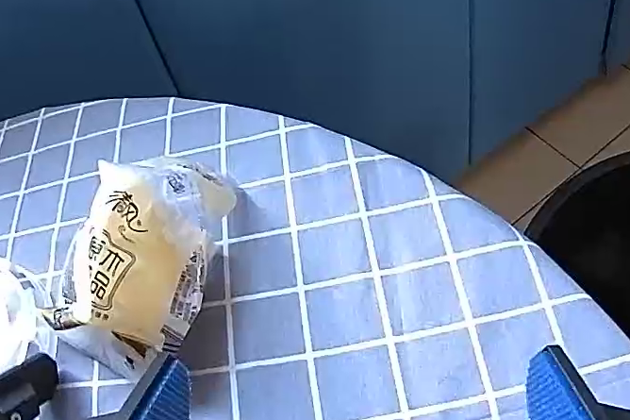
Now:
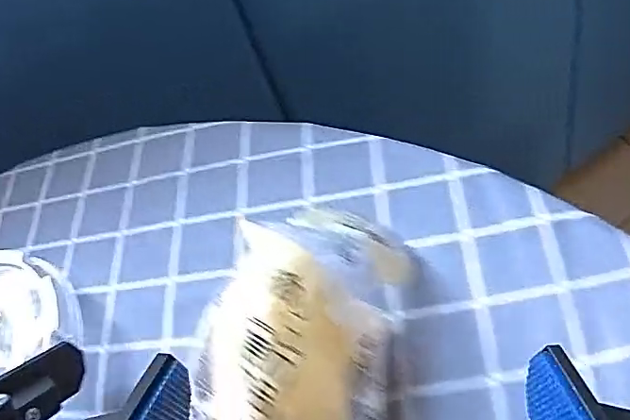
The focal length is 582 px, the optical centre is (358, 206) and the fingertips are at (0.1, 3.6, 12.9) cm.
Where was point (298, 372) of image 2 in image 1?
[129, 269]
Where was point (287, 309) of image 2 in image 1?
[122, 221]
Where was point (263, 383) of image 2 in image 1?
[98, 272]
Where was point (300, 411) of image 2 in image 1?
[130, 302]
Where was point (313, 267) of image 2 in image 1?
[147, 192]
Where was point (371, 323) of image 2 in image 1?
[199, 243]
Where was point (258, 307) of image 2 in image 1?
[99, 219]
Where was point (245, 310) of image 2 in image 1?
[92, 223]
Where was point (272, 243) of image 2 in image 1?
[116, 175]
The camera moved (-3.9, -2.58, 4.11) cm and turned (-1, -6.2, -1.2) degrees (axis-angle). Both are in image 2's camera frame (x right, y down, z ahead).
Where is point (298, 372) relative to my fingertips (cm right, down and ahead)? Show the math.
In image 1: (129, 269)
Lens distortion: large, but it mostly cancels out here
Corrected for the turn = (129, 269) rotated by (1, 6.2, 1.2) degrees = (198, 253)
Disparity in y = 253 - 372 = -119 px
Pixels from centre = 253 - 206 = 47 px
Depth = (focal length * move down - pixels from centre * move ahead) / disparity = (582 * (-2.58) - 47 * 4.11) / (-119) = (-1501.56 - 193.17) / (-119) = -1694.73 / (-119) = 14.2 cm
Right of the camera ≈ -1.5 cm
Down from the camera ≈ 4.2 cm
From the fingertips = (right, down, depth) - fingertips = (-1.5, 4.2, 14.2) - (0.1, 3.6, 12.9) = (-1.6, 0.6, 1.3) cm
Is that point where the fingertips would close? maybe
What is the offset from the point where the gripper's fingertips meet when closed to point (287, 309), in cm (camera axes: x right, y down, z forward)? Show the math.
In image 1: (122, 221)
Lens distortion: large, but it mostly cancels out here
Corrected for the turn = (122, 221) rotated by (1, 6.2, 1.2) degrees = (192, 206)
Disparity in y = 206 - 309 = -103 px
Pixels from centre = 206 - 206 = 0 px
Depth = (focal length * move down - pixels from centre * move ahead) / disparity = (582 * (-2.58) - 0 * 4.11) / (-103) = (-1501.56 - 0) / (-103) = -1501.56 / (-103) = 14.6 cm
Right of the camera = (x - centre x) * depth / focal length = (287 - 358) * 14.6 / 582 = -1.8 cm
Down from the camera = (y - centre y) * depth / focal length = (309 - 206) * 14.6 / 582 = 2.6 cm
From the fingertips = (right, down, depth) - fingertips = (-1.8, 2.6, 14.6) - (0.1, 3.6, 12.9) = (-1.9, -1.0, 1.7) cm
Is that point where the fingertips would close? no
